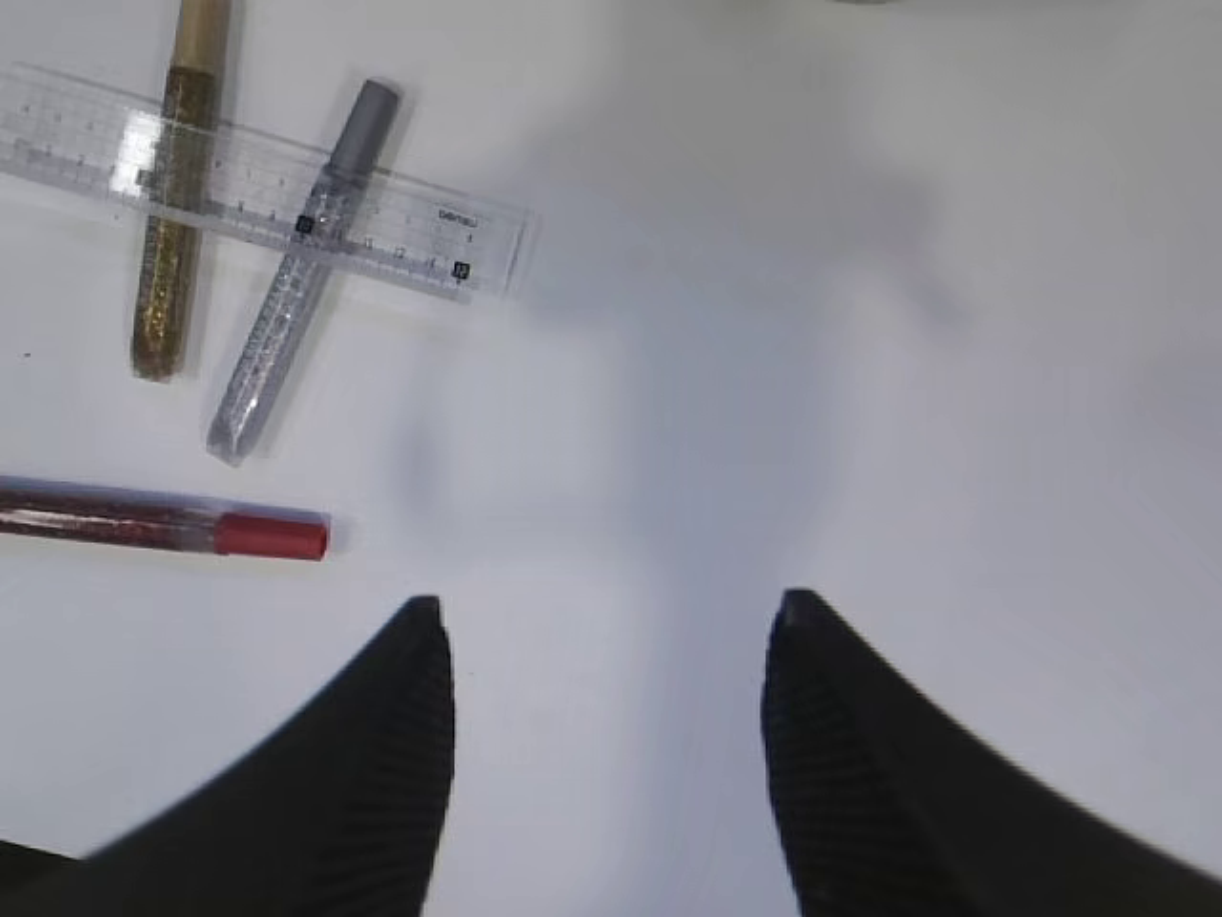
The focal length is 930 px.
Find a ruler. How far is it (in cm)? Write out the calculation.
Pixel: (73, 134)
Opposite edges: (240, 237), (269, 136)
Span in the image = √((269 - 240)² + (237 - 136)²) = 105 px
True span ≈ 3.5 cm
Depth = focal length × true span / span in the image = 930 × 3.5 / 105 = 31.0 cm
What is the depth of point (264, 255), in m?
0.312
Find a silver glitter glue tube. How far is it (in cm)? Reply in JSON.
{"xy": [337, 195], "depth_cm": 30.3}
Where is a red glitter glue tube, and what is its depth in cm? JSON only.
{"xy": [44, 511], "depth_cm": 30.2}
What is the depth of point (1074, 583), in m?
0.334
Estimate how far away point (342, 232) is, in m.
0.304
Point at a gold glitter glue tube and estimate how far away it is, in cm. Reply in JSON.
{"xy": [193, 81], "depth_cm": 29.6}
